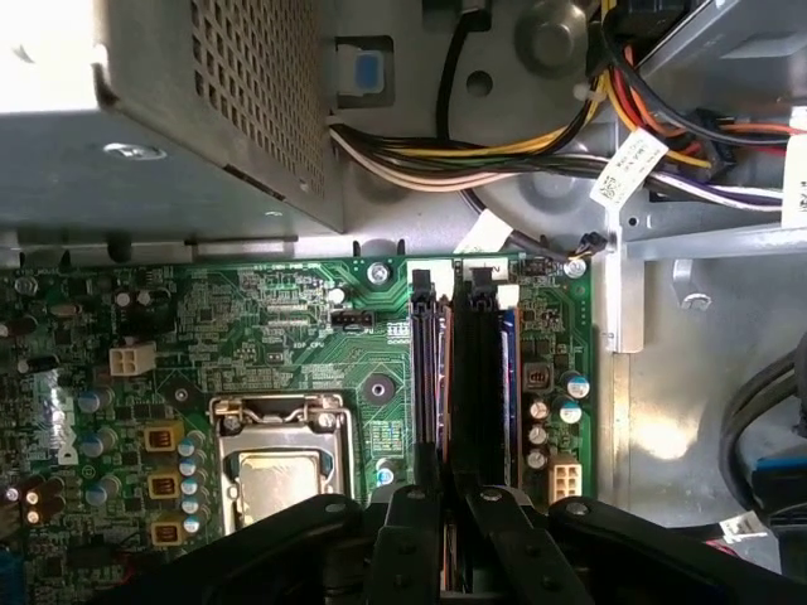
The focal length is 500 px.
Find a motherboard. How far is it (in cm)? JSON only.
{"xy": [183, 402], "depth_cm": 18.9}
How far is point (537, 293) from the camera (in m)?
0.18
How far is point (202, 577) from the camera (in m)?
0.08
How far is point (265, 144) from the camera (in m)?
0.09
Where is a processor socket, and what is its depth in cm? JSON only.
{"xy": [284, 444], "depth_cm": 18.5}
